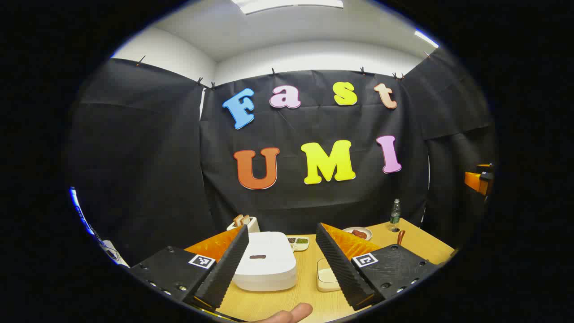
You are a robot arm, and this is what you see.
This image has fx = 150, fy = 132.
How much more distant than the spot at pixel [233, 249] is the spot at pixel [282, 185]? 0.842m
